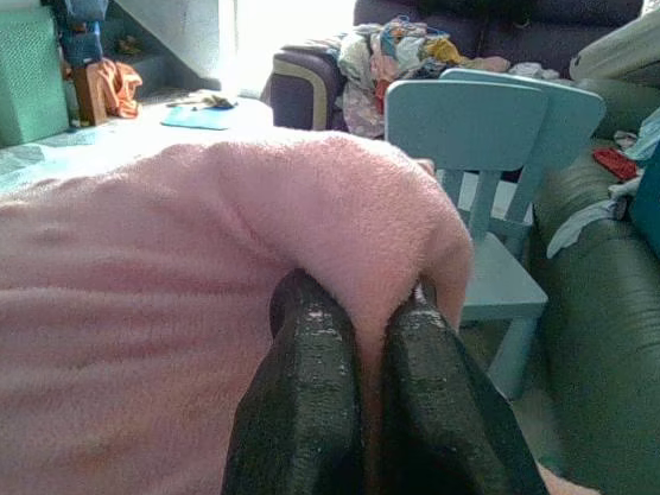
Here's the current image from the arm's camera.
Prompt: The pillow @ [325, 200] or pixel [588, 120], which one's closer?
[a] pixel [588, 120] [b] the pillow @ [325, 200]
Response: [b] the pillow @ [325, 200]

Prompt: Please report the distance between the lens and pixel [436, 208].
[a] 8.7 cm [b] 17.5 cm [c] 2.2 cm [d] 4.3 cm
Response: [a] 8.7 cm

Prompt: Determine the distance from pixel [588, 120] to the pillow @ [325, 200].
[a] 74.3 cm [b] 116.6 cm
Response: [b] 116.6 cm

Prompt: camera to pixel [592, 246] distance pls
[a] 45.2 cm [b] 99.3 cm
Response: [b] 99.3 cm

